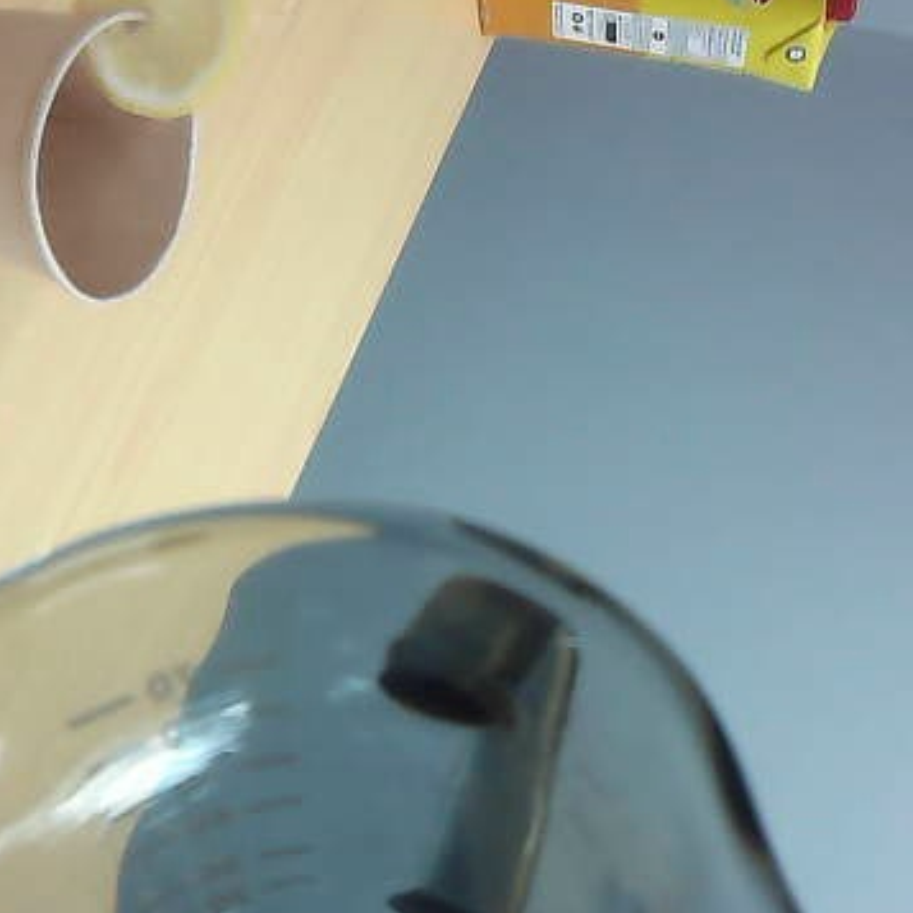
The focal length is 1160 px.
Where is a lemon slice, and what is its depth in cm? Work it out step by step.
Position in the image: (154, 67)
Edges: (101, 35), (239, 35)
Span in the image = 239 - 101 = 138 px
Physical span ~ 3.6 cm
Depth = focal length * physical span / span in the image = 1160 * 3.6 / 138 = 30.3 cm
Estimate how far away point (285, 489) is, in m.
0.72
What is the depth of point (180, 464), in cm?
59.0
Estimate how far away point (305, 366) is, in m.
0.70
